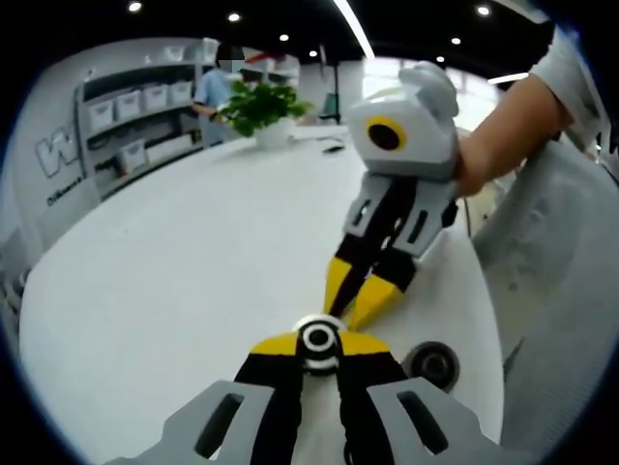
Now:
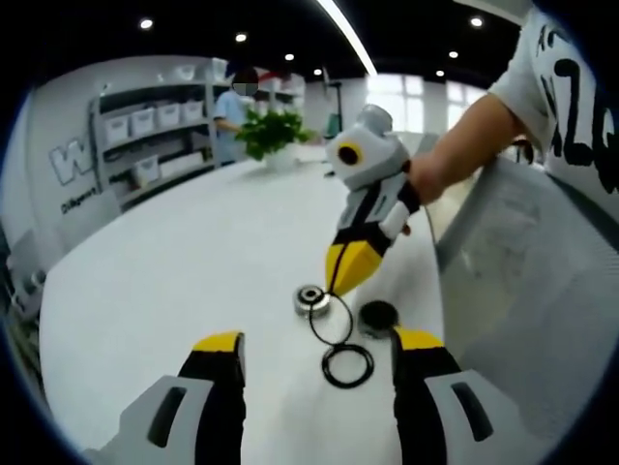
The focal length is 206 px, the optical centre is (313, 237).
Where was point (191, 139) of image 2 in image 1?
[180, 122]
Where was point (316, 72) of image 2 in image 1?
[312, 53]
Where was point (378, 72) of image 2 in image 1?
[376, 55]
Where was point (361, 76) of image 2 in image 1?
[358, 58]
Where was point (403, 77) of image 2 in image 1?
[402, 62]
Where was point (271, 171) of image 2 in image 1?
[263, 149]
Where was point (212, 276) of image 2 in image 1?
[173, 289]
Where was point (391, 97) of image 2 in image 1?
[388, 80]
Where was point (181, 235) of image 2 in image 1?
[148, 227]
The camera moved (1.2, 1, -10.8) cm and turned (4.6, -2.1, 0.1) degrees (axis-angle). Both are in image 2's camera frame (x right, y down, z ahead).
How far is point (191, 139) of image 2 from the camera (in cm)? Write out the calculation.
In image 1: (180, 122)
Lens distortion: too large to triangulate
Depth ≈ 226.7 cm
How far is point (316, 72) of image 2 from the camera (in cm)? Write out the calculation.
In image 1: (312, 53)
Lens distortion: too large to triangulate
Depth ≈ 382.1 cm
